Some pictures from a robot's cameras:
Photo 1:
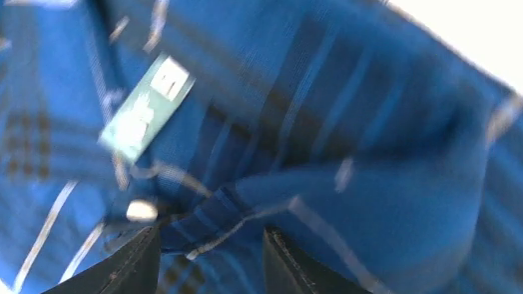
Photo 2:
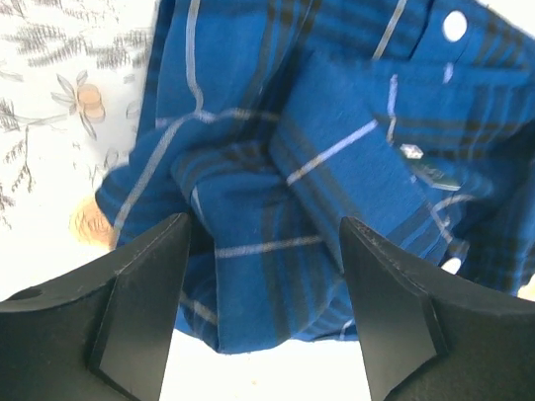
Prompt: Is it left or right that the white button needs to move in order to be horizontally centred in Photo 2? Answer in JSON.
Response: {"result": "left"}

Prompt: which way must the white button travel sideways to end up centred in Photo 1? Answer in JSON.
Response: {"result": "right"}

